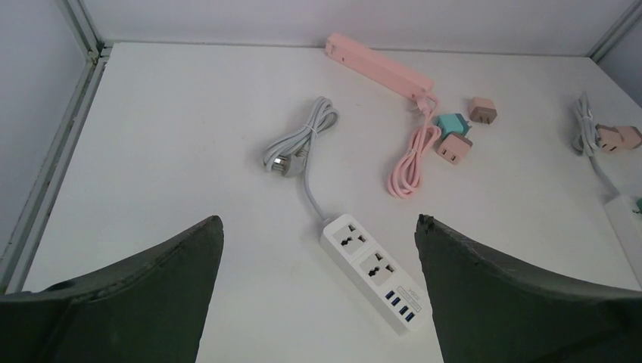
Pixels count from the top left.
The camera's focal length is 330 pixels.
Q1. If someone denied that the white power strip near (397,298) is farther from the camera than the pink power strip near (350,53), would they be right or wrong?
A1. right

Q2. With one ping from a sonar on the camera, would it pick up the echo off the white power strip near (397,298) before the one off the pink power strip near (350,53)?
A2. yes

